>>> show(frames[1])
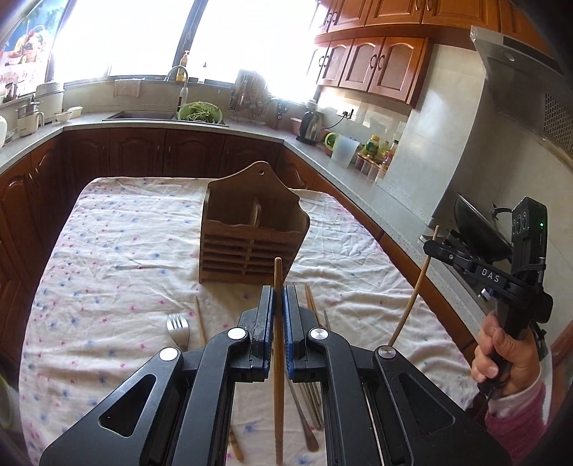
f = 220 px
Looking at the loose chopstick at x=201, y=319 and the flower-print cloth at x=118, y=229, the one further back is the flower-print cloth.
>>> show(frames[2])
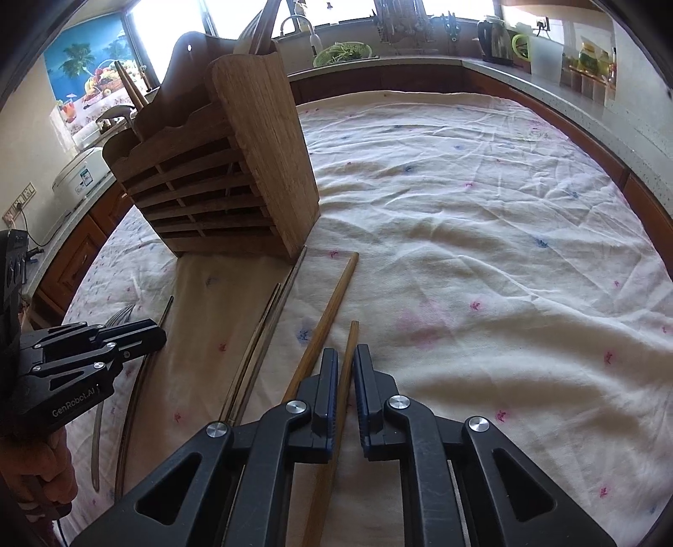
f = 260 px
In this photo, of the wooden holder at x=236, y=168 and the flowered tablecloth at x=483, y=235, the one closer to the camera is the wooden holder.
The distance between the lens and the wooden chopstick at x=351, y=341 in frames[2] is 13.0 centimeters.
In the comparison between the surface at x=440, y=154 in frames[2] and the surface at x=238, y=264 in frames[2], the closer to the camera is the surface at x=238, y=264 in frames[2].
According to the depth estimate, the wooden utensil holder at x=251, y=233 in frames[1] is 29.5 centimeters from the camera.
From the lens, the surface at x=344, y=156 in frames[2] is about 25.7 centimeters away.
